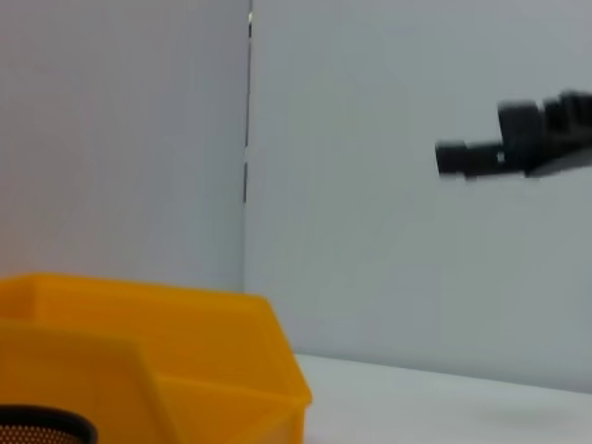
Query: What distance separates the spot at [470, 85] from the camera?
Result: 766mm.
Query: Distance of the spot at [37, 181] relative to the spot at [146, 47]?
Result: It's about 169mm.
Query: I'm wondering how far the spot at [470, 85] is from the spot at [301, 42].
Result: Roughly 180mm.
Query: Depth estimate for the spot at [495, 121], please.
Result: The depth is 760mm.
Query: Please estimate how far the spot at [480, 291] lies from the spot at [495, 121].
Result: Just about 166mm.
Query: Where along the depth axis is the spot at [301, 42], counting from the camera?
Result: It's 825mm away.
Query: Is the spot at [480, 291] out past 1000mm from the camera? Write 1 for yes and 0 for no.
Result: 0
